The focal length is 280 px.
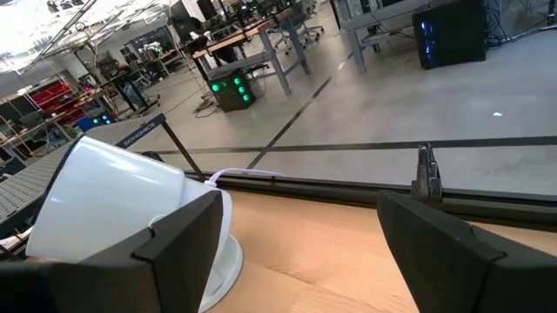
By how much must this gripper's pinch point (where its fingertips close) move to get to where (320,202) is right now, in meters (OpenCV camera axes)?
(0.042, 0.040, 0.236)

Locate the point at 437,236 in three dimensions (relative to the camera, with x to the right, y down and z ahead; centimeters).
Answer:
(4.2, 2.2, 7.4)

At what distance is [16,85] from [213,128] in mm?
3007

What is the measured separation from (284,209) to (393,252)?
0.270 metres

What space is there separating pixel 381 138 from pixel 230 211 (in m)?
1.725

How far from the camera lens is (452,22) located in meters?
2.176

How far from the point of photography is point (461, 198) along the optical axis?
0.848 feet

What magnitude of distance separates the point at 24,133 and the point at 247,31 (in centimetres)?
329.4

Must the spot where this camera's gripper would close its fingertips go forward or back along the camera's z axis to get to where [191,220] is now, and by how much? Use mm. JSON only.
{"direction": "back", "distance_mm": 31}

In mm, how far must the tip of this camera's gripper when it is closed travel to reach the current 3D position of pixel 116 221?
179

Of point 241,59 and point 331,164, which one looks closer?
point 331,164

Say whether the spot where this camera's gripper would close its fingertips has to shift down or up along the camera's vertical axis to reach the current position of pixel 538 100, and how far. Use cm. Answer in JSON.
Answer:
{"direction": "up", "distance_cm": 31.7}

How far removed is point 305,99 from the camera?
9.392ft

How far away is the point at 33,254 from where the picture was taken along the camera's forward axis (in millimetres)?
213

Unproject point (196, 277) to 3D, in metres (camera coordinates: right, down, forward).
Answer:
(-0.023, 0.036, 0.081)

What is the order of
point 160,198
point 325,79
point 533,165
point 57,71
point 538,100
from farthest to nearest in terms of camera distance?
1. point 57,71
2. point 325,79
3. point 538,100
4. point 533,165
5. point 160,198

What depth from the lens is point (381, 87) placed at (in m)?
2.458

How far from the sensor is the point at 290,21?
11.293 feet

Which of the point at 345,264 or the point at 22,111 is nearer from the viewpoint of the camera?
the point at 345,264

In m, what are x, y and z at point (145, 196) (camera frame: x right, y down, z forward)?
(-0.109, 0.036, 0.234)

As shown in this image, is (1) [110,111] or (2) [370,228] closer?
(2) [370,228]

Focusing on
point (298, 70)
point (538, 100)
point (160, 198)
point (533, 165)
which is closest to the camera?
point (160, 198)

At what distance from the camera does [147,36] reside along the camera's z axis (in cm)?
429.9

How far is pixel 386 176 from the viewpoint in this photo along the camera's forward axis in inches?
60.42

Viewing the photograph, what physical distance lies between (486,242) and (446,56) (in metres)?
2.749

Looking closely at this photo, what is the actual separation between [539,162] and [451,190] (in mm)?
1391

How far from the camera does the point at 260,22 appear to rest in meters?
3.032
